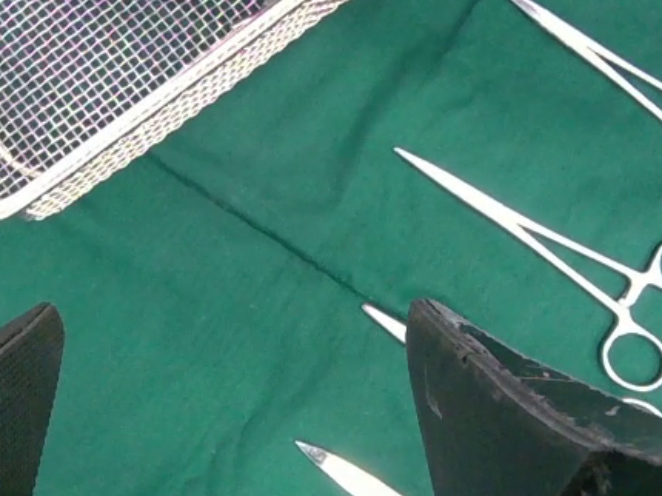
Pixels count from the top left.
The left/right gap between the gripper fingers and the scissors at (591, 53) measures 170 mm to the right.
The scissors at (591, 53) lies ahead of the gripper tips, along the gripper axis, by 187 mm.
